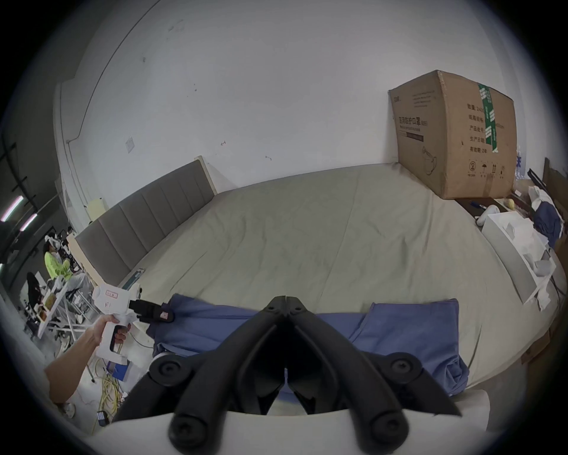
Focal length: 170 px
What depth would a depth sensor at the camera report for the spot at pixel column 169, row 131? 120.6 cm
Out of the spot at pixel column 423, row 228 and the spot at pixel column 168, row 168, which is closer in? the spot at pixel column 423, row 228
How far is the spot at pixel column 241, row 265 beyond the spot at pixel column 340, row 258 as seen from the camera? 8.2 cm
